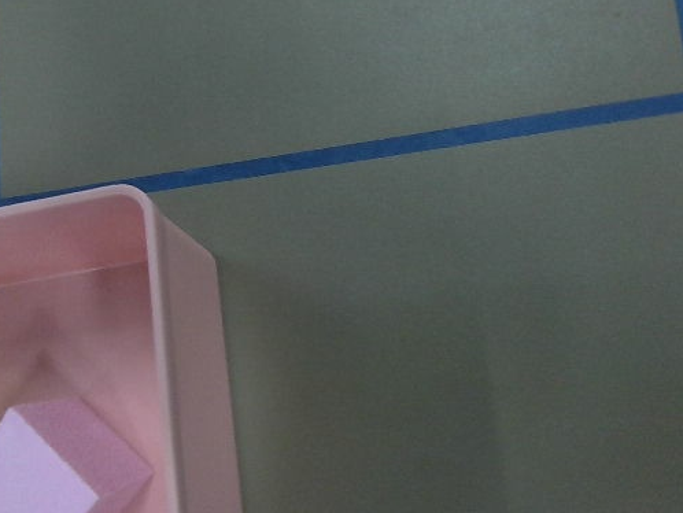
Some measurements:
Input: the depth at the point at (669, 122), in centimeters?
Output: 32.7 centimeters.
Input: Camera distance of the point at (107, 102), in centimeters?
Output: 37.0 centimeters.
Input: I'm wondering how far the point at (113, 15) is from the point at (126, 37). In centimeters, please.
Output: 1.7 centimeters.
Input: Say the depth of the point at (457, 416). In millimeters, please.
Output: 322 millimeters.
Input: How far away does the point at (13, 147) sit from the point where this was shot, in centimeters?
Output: 37.4 centimeters.
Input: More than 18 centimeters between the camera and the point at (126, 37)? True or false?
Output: True.
